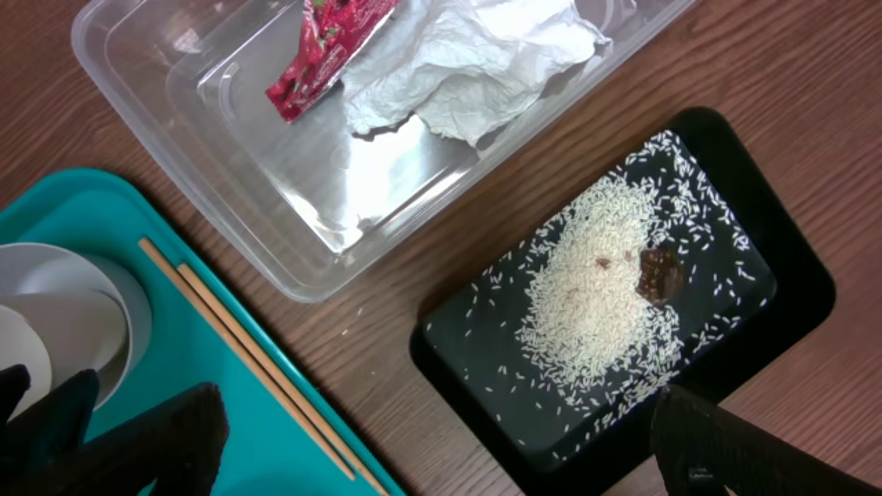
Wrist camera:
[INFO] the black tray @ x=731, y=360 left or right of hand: right
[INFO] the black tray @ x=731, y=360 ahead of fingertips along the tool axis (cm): 21.2
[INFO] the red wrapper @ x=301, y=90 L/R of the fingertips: left
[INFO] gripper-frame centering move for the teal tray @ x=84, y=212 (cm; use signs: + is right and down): (-25.6, 4.0)
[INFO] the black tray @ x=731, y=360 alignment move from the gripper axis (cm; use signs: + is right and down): (23.2, 15.7)
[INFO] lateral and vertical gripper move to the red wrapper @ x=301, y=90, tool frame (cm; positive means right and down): (-9.3, -4.2)
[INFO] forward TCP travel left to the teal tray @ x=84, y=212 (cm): 22.6
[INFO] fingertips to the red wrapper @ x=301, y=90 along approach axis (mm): 242
